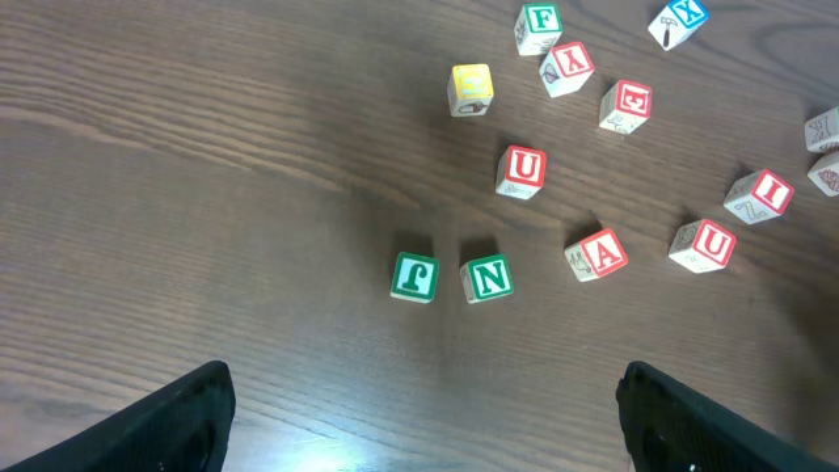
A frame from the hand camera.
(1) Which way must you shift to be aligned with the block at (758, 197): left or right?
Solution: right
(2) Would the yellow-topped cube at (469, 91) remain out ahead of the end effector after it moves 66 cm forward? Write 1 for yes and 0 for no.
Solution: 0
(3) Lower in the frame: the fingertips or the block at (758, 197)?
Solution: the fingertips
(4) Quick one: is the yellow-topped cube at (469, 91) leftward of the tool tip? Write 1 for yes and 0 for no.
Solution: 0
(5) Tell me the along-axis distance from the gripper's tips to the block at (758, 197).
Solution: around 253 mm
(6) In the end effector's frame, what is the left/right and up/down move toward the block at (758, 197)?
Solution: right: 274 mm, then down: 50 mm
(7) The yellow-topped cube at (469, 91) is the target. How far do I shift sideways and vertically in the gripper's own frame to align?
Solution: right: 38 mm, then up: 27 mm
